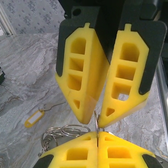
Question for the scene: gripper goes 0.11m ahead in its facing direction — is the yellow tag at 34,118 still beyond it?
Yes.
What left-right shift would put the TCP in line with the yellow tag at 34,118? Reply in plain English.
0.135m to the left to line up with the yellow tag at 34,118.
